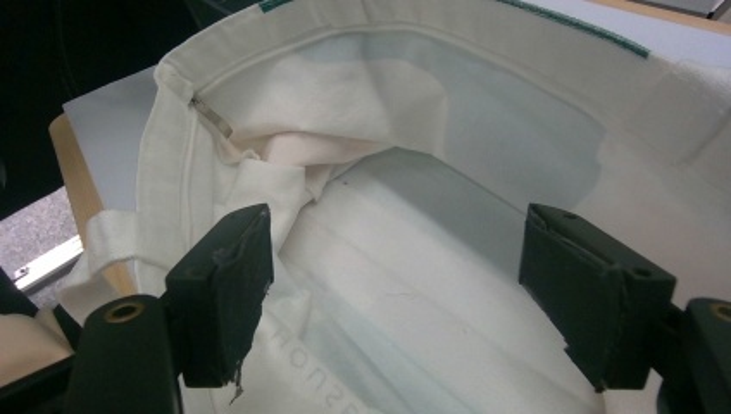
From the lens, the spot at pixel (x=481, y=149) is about 9.1 in away.
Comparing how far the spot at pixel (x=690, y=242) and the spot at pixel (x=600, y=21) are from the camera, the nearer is the spot at pixel (x=690, y=242).
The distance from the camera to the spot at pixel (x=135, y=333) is 2.4 in.
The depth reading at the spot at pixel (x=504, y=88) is 7.7 in.
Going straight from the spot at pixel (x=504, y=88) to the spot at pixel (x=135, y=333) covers 7.5 in.
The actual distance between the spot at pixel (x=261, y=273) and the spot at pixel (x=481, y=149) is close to 6.9 in.
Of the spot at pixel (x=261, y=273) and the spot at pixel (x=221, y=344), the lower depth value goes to the spot at pixel (x=221, y=344).
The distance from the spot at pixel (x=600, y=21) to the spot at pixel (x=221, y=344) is 17.7 in.
